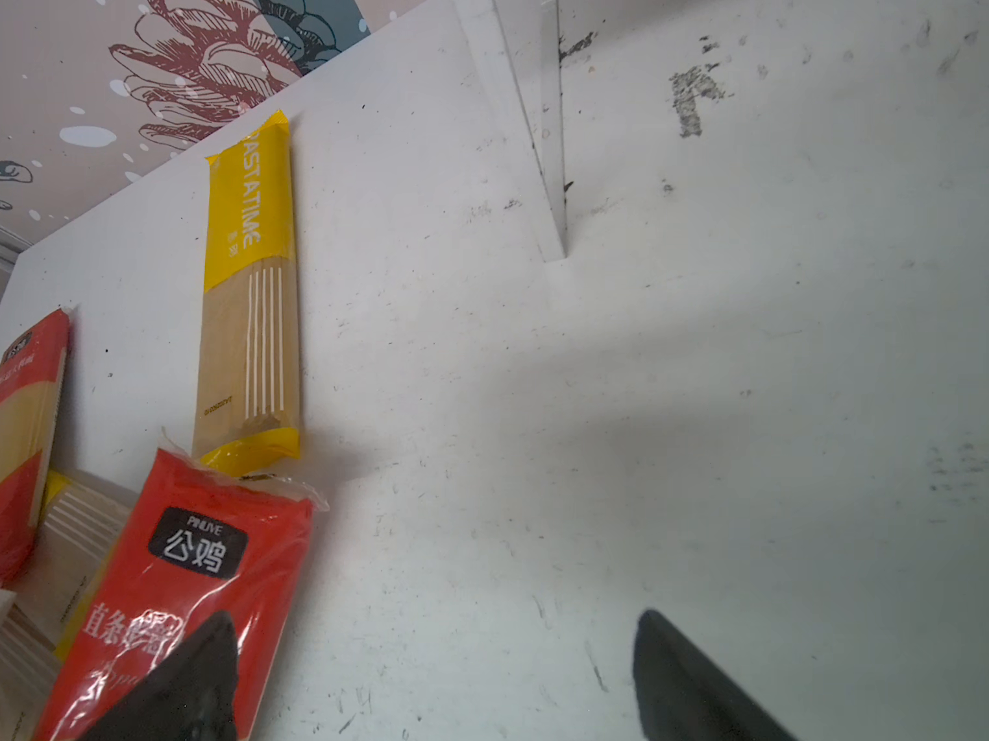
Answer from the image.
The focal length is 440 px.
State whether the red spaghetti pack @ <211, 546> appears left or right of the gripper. left
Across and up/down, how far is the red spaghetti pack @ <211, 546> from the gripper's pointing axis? 100 millimetres to the left; 65 millimetres down
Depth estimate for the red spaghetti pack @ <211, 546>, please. 199 millimetres
